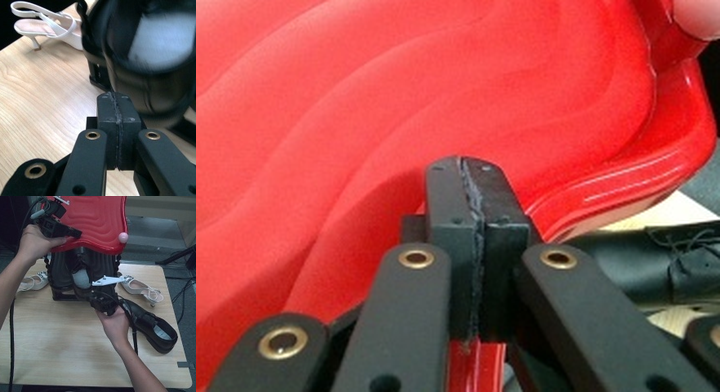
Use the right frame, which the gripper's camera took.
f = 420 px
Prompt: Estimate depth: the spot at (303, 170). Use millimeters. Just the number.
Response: 95

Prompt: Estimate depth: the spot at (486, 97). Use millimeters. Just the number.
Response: 131

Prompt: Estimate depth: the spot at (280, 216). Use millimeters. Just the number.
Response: 91

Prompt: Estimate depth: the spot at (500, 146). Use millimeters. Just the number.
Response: 131

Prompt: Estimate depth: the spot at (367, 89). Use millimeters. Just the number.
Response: 108

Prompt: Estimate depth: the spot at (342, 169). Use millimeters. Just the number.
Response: 101

